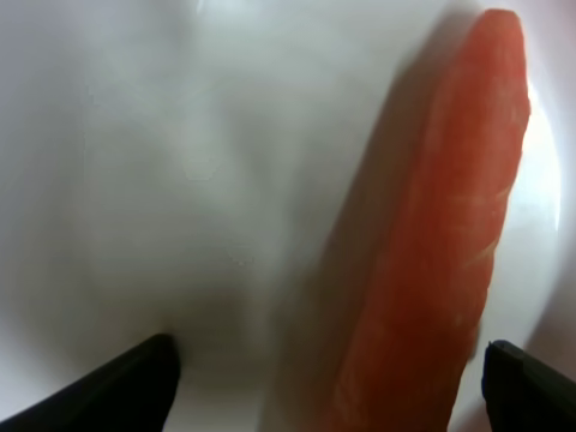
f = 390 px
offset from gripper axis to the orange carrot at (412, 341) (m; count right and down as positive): [0.018, -0.014]
